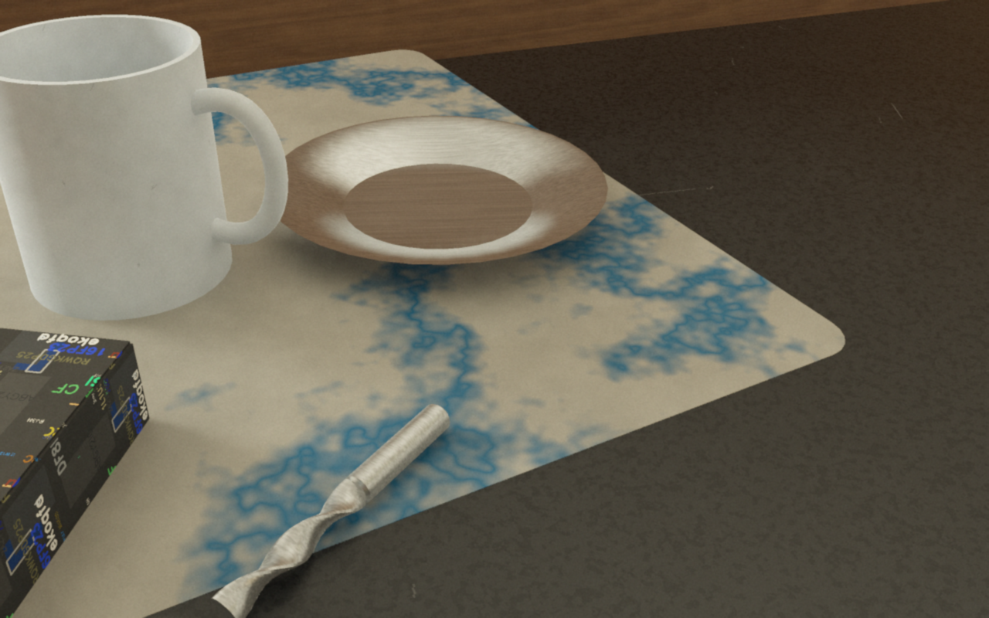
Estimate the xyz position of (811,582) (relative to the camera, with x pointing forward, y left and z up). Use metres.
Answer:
(0.305, -0.100, -0.086)

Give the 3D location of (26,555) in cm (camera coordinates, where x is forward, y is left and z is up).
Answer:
(29.1, 14.2, -7.5)

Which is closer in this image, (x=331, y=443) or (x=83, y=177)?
(x=331, y=443)

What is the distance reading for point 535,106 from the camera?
0.643 metres

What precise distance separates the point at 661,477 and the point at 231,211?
281 mm

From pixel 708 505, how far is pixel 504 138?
29.2 cm

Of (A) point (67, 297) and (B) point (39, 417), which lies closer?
(B) point (39, 417)

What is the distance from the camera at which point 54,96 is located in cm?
36.4

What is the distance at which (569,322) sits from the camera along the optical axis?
1.396 ft

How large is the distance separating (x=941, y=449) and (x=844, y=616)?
9.8 centimetres

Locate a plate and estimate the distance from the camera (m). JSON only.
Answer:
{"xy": [440, 190], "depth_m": 0.524}

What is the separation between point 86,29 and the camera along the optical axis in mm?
435

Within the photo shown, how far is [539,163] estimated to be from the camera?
540 millimetres

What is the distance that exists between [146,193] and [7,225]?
0.140 metres

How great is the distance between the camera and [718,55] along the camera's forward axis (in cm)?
74.2

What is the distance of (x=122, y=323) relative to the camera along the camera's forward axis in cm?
41.8

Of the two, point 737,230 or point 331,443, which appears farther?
point 737,230

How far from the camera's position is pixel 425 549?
0.313 m
